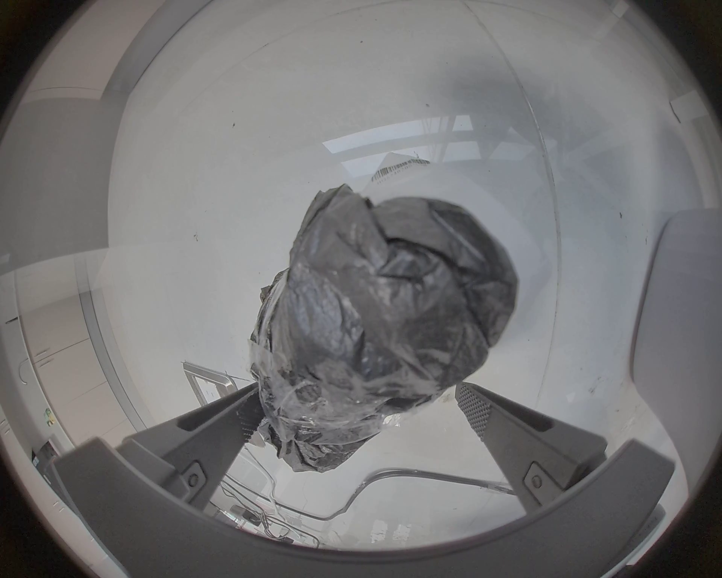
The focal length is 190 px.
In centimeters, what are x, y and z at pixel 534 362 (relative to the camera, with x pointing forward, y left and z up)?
(10.8, -12.9, -5.4)

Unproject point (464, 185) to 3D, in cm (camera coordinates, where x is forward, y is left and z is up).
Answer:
(10.4, -6.6, 6.5)

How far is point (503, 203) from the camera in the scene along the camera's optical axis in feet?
0.33

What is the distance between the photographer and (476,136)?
0.307 ft

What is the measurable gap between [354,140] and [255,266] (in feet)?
0.42

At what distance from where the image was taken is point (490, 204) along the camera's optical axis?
0.10 m

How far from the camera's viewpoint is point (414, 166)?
0.11m

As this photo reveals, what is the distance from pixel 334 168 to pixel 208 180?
14.5cm

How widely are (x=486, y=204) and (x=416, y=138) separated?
0.205ft

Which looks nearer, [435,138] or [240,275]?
[435,138]

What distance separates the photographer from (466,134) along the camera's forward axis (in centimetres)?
9.5

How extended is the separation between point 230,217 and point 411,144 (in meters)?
0.17

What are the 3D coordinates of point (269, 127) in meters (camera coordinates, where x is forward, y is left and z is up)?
(0.125, 0.076, 0.137)

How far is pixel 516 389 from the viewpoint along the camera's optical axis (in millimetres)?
116

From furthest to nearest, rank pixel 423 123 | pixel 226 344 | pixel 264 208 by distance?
pixel 226 344
pixel 264 208
pixel 423 123

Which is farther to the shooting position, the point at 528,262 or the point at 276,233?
the point at 276,233

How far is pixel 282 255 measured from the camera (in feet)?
0.49

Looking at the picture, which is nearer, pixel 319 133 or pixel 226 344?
pixel 319 133

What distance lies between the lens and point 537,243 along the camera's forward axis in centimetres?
9.6

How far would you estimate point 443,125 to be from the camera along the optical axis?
0.10 meters

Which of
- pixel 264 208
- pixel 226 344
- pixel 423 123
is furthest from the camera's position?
pixel 226 344

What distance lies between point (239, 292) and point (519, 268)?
9.06 inches

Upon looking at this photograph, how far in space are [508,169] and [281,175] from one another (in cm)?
16.3
